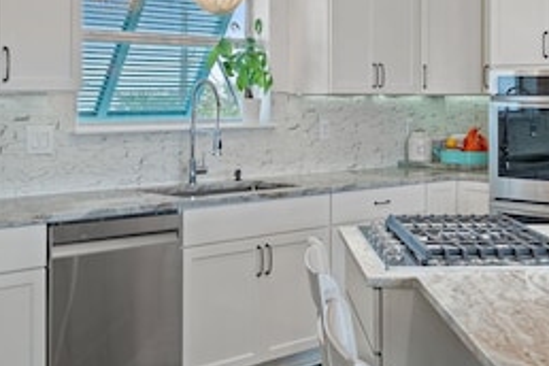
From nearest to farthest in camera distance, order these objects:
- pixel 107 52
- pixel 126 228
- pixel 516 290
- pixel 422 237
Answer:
pixel 516 290, pixel 422 237, pixel 126 228, pixel 107 52

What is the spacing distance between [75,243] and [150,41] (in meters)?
1.41

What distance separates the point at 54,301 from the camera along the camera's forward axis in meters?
3.37

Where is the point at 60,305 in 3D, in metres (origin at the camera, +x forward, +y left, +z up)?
(3.38, 0.82, -0.47)

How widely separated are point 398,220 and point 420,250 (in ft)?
1.51

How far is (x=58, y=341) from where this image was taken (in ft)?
11.1

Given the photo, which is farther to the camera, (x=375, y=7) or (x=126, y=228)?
(x=375, y=7)

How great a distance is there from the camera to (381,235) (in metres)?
2.41

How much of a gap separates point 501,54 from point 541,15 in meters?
0.31

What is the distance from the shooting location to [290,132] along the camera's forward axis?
4911 mm

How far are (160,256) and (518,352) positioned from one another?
2.42m

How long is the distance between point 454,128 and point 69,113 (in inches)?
103

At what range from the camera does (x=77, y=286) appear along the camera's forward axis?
3.42 m

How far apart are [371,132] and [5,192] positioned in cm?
236

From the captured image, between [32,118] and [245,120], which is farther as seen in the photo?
[245,120]

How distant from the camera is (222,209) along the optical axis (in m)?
3.87

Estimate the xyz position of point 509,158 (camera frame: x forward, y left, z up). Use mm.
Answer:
(4399, -1253, 131)

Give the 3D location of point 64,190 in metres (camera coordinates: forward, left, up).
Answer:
(4.05, 0.98, -0.03)

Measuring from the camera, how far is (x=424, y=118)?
5.51 m

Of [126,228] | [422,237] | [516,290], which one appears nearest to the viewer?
[516,290]

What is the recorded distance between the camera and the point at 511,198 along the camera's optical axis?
4.41 m

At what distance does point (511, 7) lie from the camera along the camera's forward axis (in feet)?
14.4
